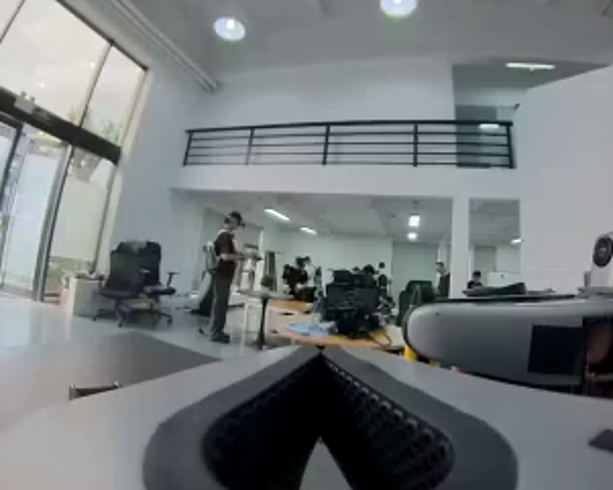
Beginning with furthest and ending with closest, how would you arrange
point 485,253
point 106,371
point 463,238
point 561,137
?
1. point 485,253
2. point 463,238
3. point 561,137
4. point 106,371

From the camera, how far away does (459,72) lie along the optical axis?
4731mm

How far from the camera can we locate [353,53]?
4723 mm

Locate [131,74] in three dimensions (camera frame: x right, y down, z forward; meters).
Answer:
(-3.128, -2.913, 4.476)

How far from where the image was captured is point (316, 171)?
4703 mm

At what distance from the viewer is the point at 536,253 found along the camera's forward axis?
3.357m

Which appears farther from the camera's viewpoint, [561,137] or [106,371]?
[561,137]

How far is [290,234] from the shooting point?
26.609ft

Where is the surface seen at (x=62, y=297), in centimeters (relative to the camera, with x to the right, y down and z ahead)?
(-352.6, 87.0, 385.4)

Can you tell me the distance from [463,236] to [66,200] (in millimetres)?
5720

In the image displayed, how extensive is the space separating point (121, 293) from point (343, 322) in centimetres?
324.5

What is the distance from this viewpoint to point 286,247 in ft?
26.488

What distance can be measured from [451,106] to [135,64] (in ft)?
17.931

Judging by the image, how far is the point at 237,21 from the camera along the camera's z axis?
4.087m

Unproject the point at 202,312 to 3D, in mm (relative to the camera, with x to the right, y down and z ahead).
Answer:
(-1750, 1163, 5116)

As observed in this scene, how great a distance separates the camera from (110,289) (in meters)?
3.827

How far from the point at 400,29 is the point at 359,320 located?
16.786ft

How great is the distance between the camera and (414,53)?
4399mm

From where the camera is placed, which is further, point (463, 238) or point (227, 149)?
point (227, 149)

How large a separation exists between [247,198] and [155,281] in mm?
2239

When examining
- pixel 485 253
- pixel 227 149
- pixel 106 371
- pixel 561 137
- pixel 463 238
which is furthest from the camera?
pixel 485 253

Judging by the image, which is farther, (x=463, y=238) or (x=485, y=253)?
(x=485, y=253)

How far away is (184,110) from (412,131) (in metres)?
4.337
